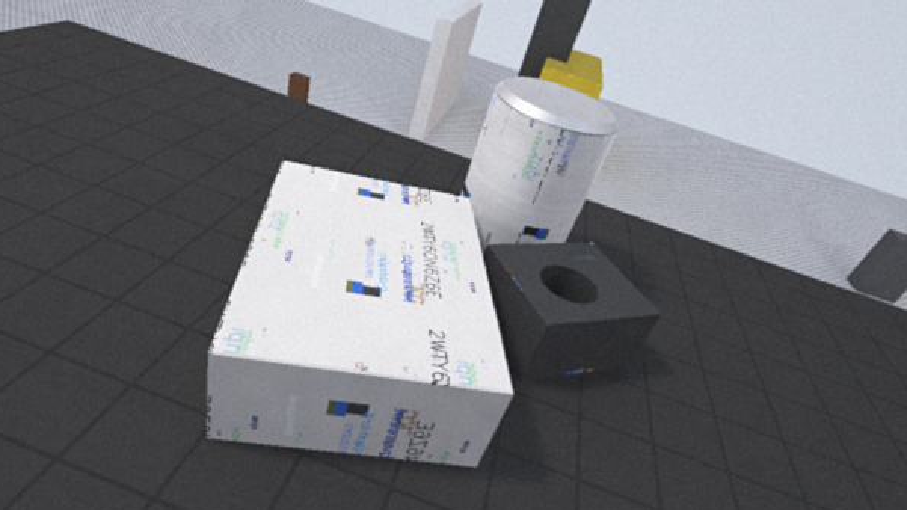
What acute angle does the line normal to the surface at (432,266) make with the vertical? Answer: ~0°
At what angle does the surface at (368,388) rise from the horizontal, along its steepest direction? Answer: ~90°
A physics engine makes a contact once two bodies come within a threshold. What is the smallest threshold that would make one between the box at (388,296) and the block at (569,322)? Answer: ~0.009 metres
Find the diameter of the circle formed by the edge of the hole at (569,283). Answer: ~0.033 metres
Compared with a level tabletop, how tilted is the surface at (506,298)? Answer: ~90°
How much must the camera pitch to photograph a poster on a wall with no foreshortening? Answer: ~32°
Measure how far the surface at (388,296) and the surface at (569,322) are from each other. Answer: ~0.092 metres
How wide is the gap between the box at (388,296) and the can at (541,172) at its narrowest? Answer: ~0.007 metres
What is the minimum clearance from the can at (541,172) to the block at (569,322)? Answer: ~0.006 metres
